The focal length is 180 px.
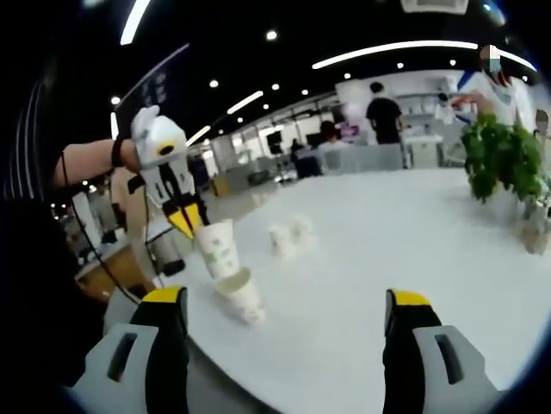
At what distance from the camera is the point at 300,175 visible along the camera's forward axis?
16.548 feet

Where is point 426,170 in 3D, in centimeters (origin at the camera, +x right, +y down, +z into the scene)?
(83.3, -23.4, 82.3)

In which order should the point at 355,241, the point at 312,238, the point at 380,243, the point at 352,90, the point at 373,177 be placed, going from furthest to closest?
the point at 352,90 → the point at 373,177 → the point at 312,238 → the point at 355,241 → the point at 380,243

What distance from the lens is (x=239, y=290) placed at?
0.27m

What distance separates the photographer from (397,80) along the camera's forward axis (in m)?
3.21

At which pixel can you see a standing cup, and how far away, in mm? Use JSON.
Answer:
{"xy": [242, 296], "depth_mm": 276}

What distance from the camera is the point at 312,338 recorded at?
242 millimetres

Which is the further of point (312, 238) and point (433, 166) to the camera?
point (433, 166)

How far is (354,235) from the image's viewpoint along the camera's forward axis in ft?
1.61

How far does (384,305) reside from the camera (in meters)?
0.25

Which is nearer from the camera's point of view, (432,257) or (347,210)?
(432,257)

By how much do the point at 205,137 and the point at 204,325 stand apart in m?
6.21

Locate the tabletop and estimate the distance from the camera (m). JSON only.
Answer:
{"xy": [370, 249], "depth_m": 0.411}

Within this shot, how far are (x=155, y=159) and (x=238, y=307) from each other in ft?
0.90

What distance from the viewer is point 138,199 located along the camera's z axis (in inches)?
42.86

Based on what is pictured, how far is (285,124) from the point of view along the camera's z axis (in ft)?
17.62

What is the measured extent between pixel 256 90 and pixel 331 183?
4.28 metres

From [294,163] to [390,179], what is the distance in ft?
14.26

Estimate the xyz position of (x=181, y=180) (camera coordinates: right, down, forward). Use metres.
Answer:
(-0.164, -0.046, 0.253)
